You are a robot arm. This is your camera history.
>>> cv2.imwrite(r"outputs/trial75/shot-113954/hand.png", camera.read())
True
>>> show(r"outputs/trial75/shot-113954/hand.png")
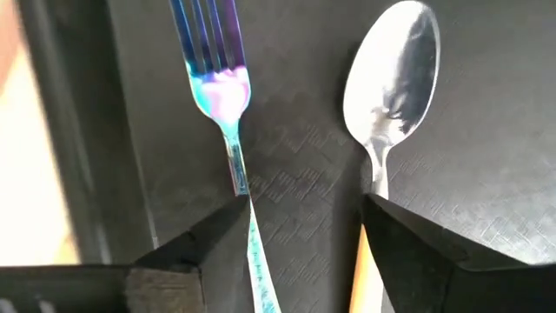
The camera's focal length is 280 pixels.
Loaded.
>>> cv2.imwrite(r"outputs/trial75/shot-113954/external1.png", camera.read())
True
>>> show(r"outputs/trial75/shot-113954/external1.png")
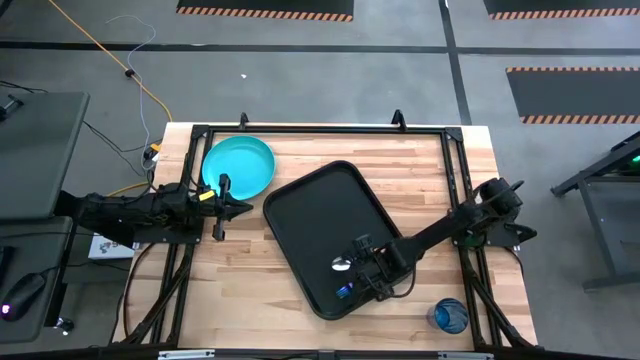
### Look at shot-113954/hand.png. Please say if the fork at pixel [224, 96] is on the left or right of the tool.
The fork at pixel [224, 96]? left.

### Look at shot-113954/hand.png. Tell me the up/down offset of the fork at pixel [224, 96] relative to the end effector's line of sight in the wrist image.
Shift 3.7 cm up to line up.

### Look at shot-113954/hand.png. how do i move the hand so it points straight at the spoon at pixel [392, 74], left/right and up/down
About 3.8 cm to the right and 4.6 cm up.

